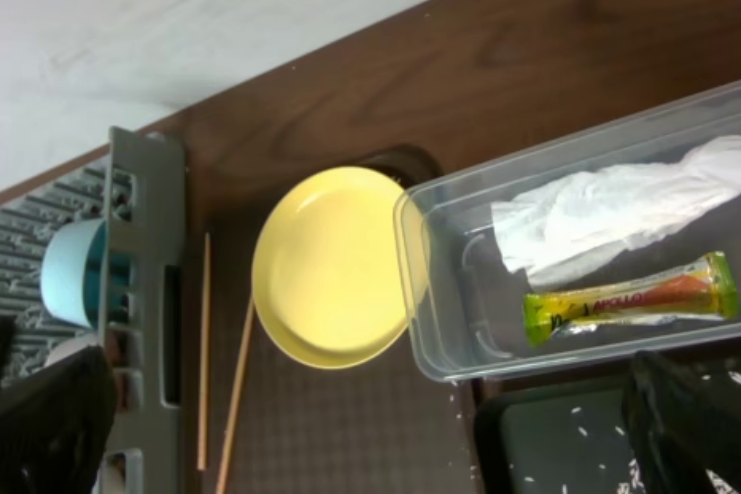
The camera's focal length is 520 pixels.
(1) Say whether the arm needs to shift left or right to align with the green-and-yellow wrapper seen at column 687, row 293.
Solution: right
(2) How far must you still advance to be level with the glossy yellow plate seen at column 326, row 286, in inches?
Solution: 13.6
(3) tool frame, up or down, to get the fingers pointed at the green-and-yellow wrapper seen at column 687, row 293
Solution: down
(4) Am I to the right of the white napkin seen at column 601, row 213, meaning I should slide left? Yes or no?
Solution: No
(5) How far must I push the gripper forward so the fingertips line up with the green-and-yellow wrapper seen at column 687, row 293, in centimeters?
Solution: 21.4
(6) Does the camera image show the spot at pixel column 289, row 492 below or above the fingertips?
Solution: Below
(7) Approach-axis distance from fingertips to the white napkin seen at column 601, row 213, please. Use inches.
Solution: 10.4
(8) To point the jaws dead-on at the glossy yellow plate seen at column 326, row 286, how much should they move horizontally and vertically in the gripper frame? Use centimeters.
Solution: left: 3.7 and down: 20.3
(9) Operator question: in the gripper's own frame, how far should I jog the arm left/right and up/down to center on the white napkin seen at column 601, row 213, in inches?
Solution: right: 6.7 and down: 3.4
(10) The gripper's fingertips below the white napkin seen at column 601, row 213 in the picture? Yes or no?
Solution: Yes
